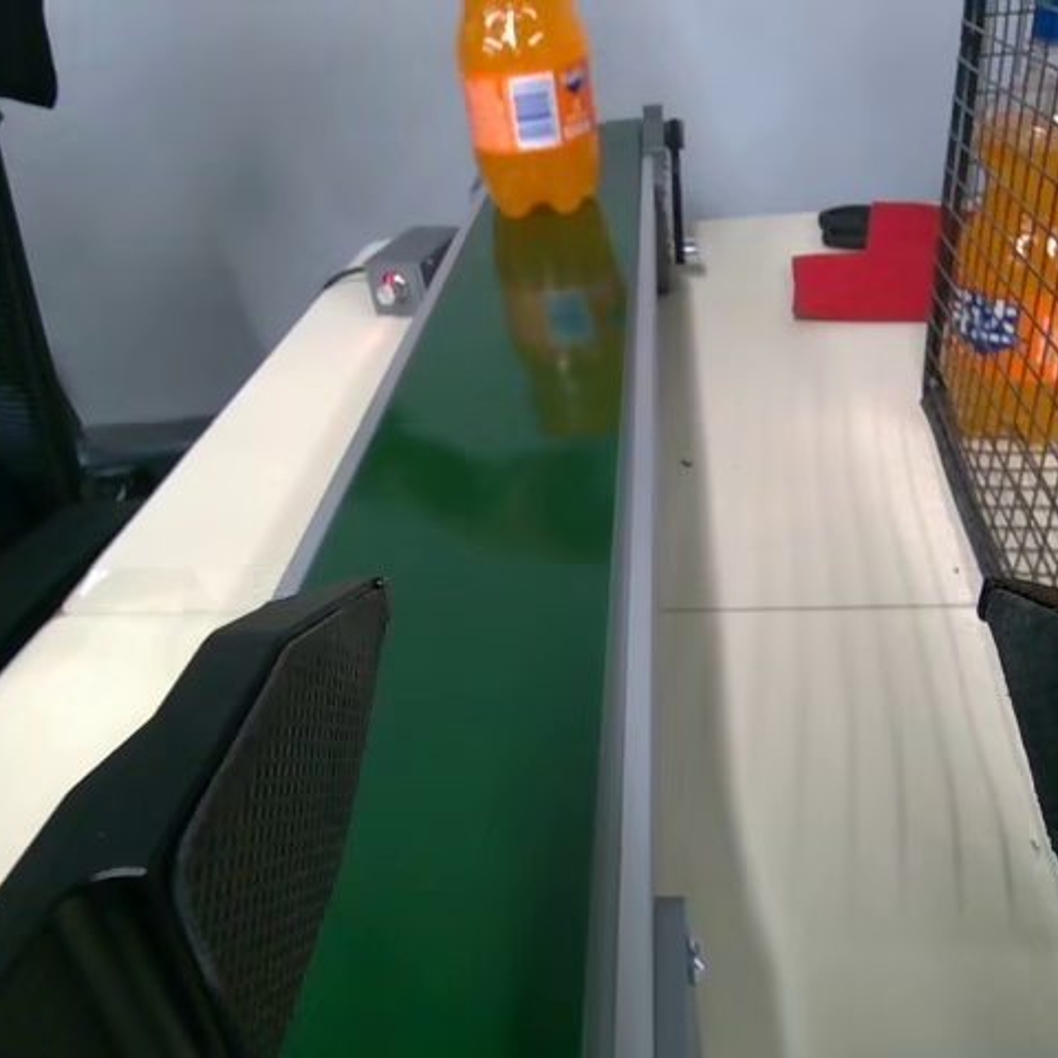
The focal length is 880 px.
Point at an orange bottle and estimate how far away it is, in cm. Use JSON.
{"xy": [525, 67], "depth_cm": 43.8}
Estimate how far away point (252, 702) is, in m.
0.07
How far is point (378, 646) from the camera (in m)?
0.10
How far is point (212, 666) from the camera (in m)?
0.07
